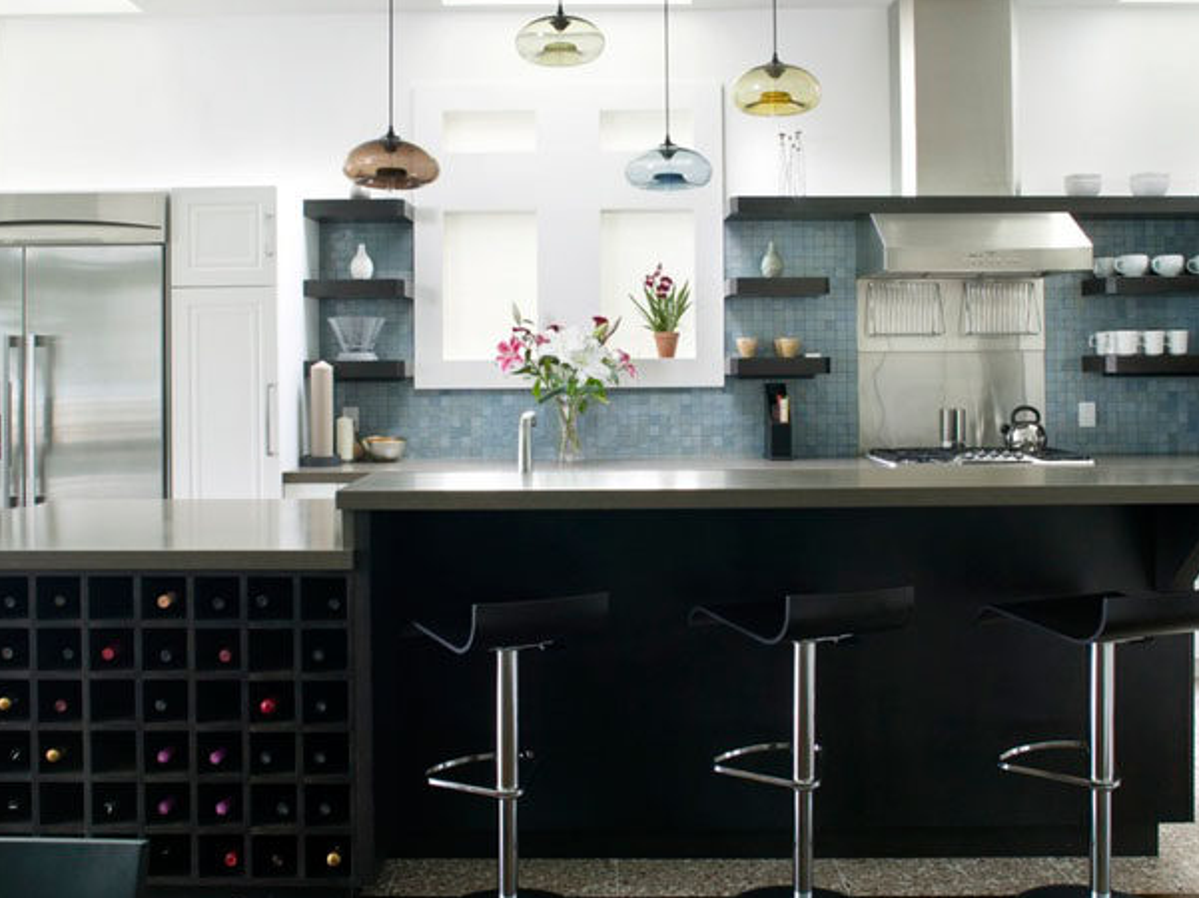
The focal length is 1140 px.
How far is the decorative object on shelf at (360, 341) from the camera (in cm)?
527.7
